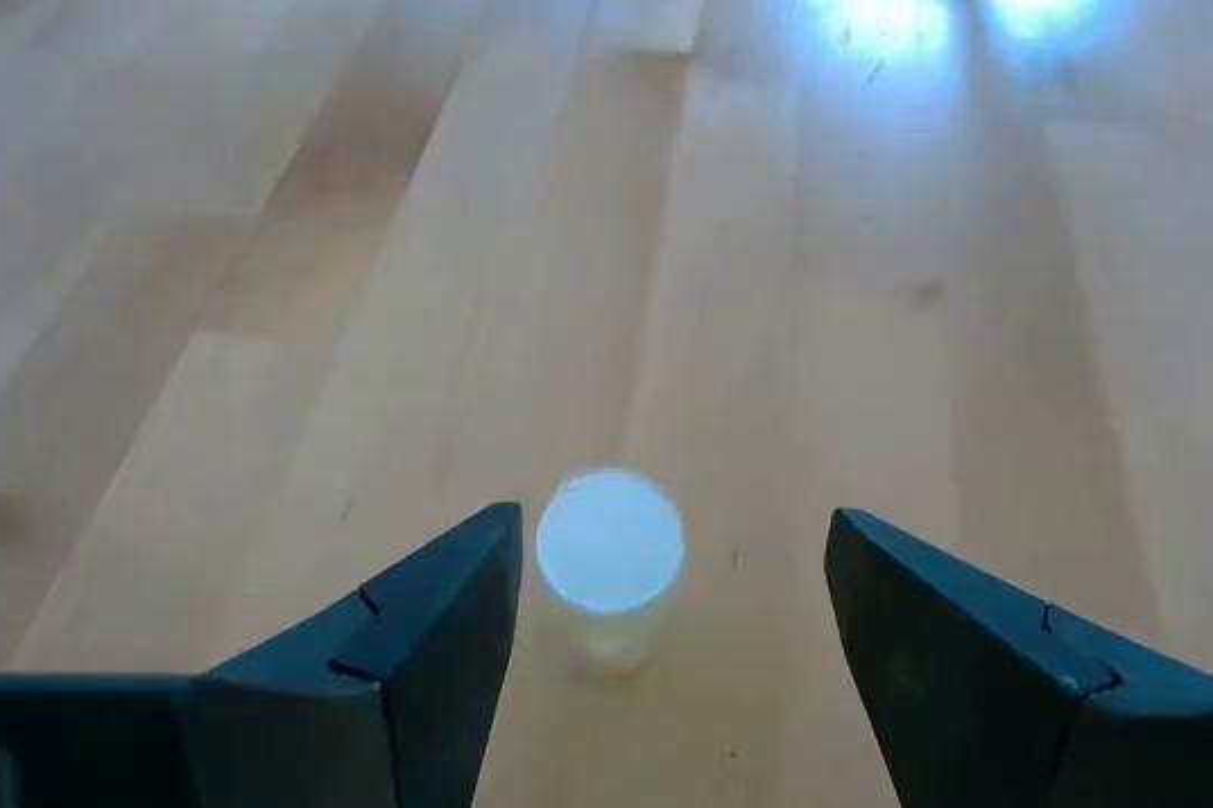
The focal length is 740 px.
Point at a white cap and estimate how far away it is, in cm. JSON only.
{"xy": [612, 530], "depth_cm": 13.4}
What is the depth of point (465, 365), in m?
0.226
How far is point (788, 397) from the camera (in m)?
0.219
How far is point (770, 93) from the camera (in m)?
0.295
